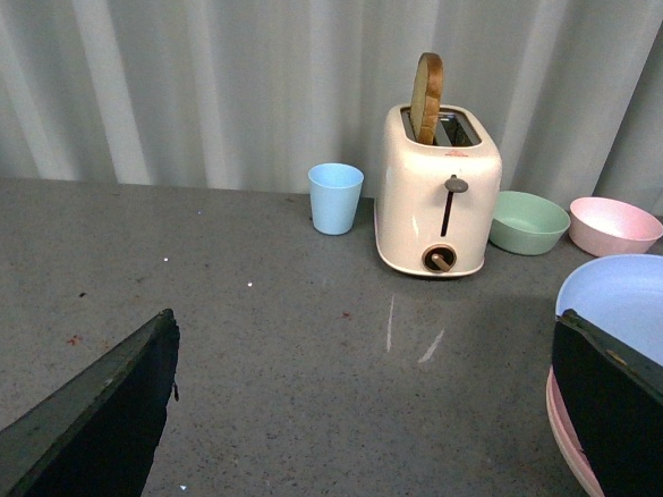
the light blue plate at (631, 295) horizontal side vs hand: right
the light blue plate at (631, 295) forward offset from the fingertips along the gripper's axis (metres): 0.248
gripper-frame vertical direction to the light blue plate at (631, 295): down
